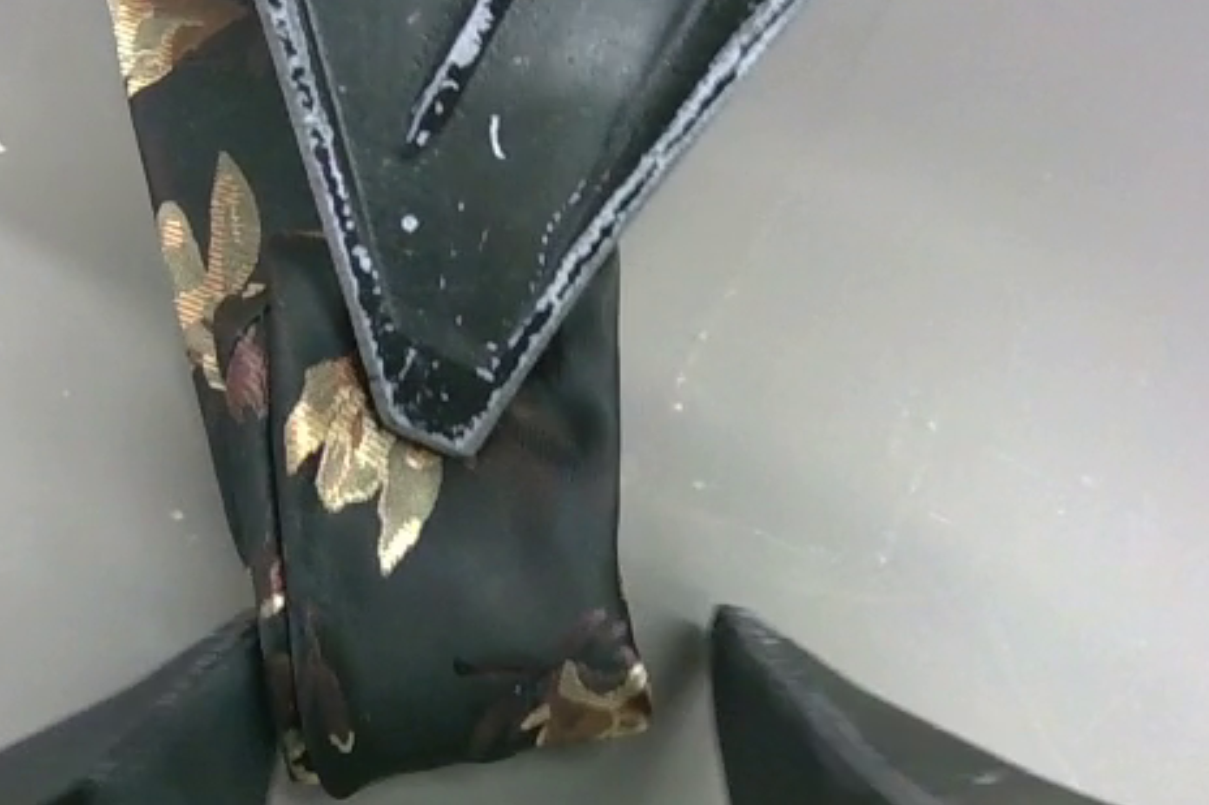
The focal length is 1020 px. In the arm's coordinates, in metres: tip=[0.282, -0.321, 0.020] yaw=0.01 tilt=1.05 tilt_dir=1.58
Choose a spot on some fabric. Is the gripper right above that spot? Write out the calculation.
Fabric: at (441, 600)
Where the gripper would land: (494, 635)
Error right in the image ~ -0.007 m
Error up in the image ~ 0.004 m
Image right, in the arm's axes = (cos(yaw), sin(yaw)) = (cos(0.01), sin(0.01)) = (1.000, 0.010)
Image up, in the arm's axes = (-sin(yaw), cos(yaw)) = (-0.010, 1.000)
Move = error right * image right + error up * image up = -0.007 * (1.000, 0.010) + 0.004 * (-0.010, 1.000) = (-0.007, 0.004) m
Target = tip + move = (0.282, -0.321) + (-0.007, 0.004) = (0.275, -0.317) m
Distance to move = sqrt((-0.007)**2 + 0.004**2) = 0.008 m
Lined up (within 0.02 m)? 0.008 < 0.02, so yes
